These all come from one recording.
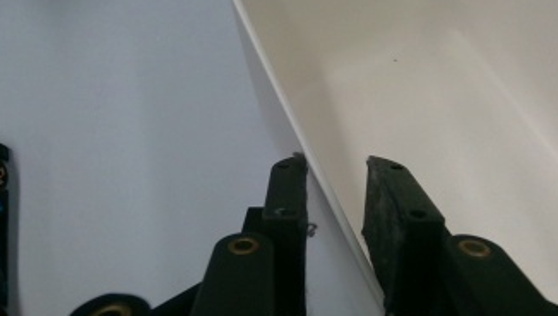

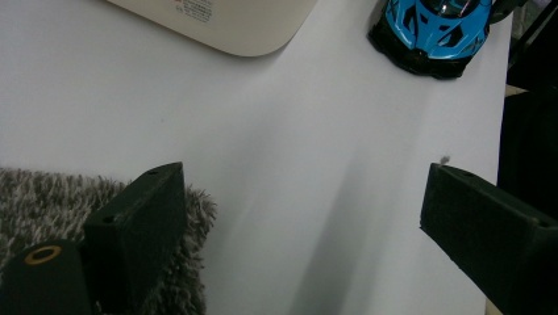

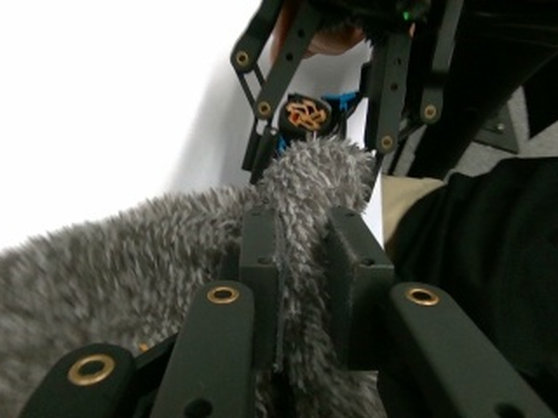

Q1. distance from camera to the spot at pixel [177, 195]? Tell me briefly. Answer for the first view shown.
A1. Approximately 24.2 centimeters.

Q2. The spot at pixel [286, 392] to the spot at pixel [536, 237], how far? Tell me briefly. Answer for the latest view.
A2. About 28.2 centimeters.

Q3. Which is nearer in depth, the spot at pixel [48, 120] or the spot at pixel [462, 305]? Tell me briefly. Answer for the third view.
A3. The spot at pixel [48, 120] is closer to the camera.

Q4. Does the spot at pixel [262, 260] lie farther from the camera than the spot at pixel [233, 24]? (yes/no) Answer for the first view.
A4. no

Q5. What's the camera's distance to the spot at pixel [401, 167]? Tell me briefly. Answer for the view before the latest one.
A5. I'd estimate 15.8 centimeters.

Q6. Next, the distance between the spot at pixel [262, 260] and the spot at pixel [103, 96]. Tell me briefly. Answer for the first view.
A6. About 23.9 centimeters.

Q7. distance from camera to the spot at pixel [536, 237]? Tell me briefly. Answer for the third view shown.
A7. Somewhere near 29.0 centimeters.

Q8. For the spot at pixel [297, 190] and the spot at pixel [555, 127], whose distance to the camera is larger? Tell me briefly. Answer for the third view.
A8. The spot at pixel [555, 127] lies farther out.

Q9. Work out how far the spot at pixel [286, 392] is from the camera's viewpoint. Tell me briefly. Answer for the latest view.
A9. That's 8.3 centimeters.

